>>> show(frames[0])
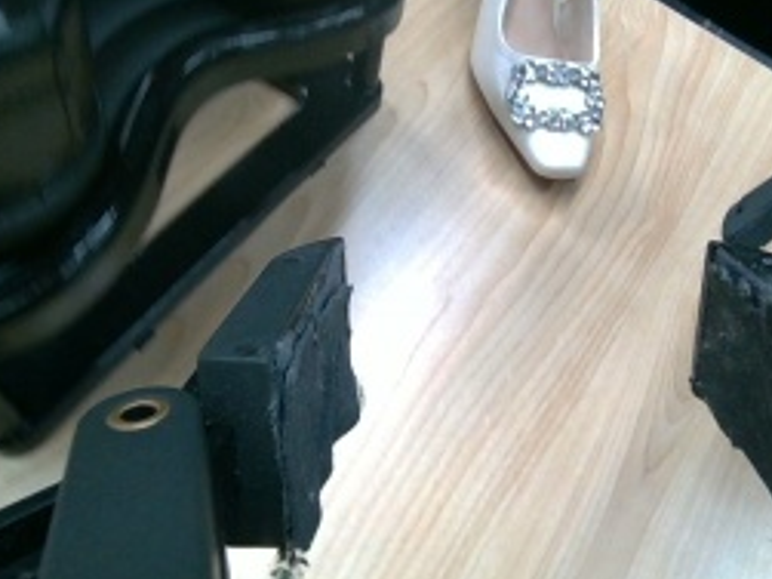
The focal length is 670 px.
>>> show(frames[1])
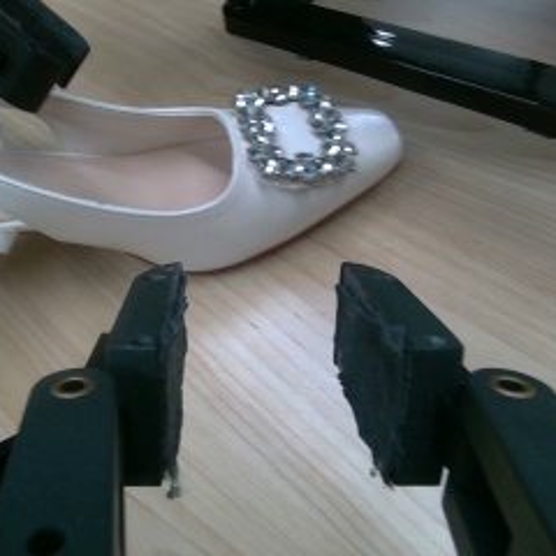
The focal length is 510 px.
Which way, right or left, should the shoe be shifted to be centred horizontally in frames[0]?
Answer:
left
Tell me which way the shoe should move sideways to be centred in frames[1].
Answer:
right
